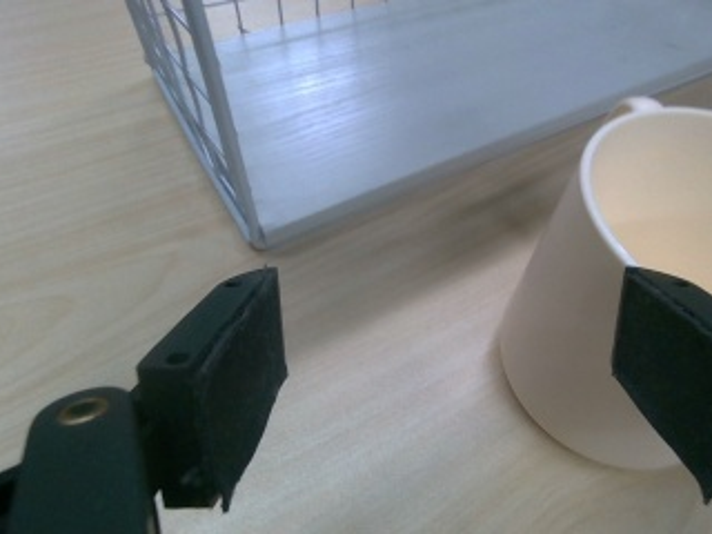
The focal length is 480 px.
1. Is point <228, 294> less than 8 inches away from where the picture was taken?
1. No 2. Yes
2
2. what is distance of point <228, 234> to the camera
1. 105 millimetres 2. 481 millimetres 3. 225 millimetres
3
